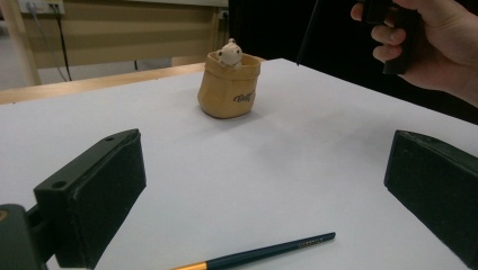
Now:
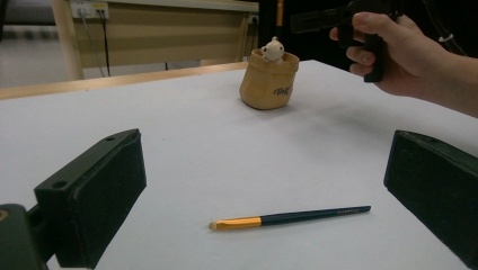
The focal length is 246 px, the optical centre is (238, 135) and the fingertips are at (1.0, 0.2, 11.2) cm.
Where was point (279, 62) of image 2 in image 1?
[237, 66]
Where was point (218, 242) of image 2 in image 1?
out of view
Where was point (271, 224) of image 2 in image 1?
[219, 269]
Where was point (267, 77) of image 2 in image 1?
[225, 83]
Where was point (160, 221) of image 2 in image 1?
out of view
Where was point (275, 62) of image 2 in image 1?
[233, 67]
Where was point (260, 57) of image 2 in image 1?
[217, 62]
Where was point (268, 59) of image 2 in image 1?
[225, 63]
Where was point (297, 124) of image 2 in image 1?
[259, 134]
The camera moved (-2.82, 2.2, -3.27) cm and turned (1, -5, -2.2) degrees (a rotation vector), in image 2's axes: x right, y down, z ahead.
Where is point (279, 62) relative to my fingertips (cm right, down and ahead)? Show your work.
Match in image 1: (237, 66)
Lens distortion: small
Corrected for the turn = (237, 66) rotated by (-1, 5, 2.2) degrees = (261, 71)
Parallax in x = 261 − 279 = -18 px
Pixels from centre = 261 − 238 = 23 px
Depth = (focal length × move right − pixels from centre × move ahead) ÷ parallax = (246 × (-2.82) − 23 × (-3.27)) ÷ (-18) = (-693.72 − (-75.21)) ÷ (-18) = -618.51 ÷ (-18) = 34.4 cm
Right of the camera = (x − centre x) × depth ÷ focal length = (279 − 238) × 34.4 ÷ 246 = 5.7 cm
Down from the camera = (y − centre y) × depth ÷ focal length = (62 − 135) × 34.4 ÷ 246 = -10.2 cm
Offset = (right, down, depth) − fingertips = (5.7, -10.2, 34.4) − (1.0, 0.2, 11.2) = (4.7, -10.4, 23.2) cm
Between the fingers? no
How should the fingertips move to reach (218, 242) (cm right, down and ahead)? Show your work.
Match in image 1: out of view, so can't triangulate
Depth ≈ 17.9 cm
Right of the camera = (x − centre x) × depth ÷ focal length = (218 − 238) × 17.9 ÷ 246 = -1.5 cm
Down from the camera = (y − centre y) × depth ÷ focal length = (242 − 135) × 17.9 ÷ 246 = 7.8 cm
Offset = (right, down, depth) − fingertips = (-1.5, 7.8, 17.9) − (1.0, 0.2, 11.2) = (-2.5, 7.6, 6.7) cm
Between the fingers? no
